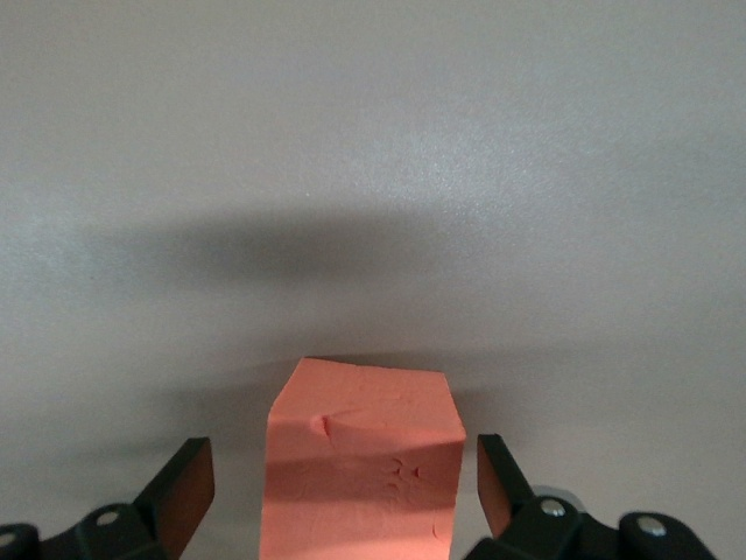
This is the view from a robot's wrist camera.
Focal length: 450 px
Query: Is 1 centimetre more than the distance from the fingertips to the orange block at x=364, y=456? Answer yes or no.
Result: no
